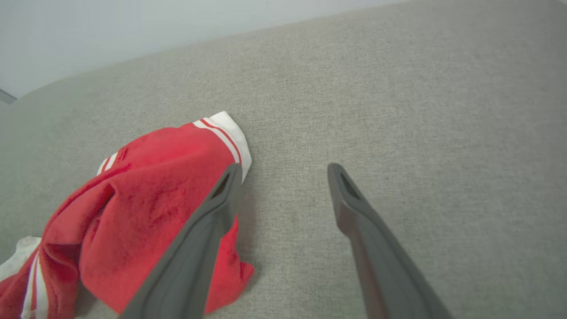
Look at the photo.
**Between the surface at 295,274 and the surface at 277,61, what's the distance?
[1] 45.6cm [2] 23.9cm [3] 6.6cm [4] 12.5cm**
2

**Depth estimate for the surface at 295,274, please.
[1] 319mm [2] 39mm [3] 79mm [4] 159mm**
4

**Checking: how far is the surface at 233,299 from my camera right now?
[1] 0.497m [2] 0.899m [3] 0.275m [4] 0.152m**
4

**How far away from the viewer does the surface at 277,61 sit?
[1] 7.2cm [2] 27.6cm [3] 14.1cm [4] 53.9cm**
2

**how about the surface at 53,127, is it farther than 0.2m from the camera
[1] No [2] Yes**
2

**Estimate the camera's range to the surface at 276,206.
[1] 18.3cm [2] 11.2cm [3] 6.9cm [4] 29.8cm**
1

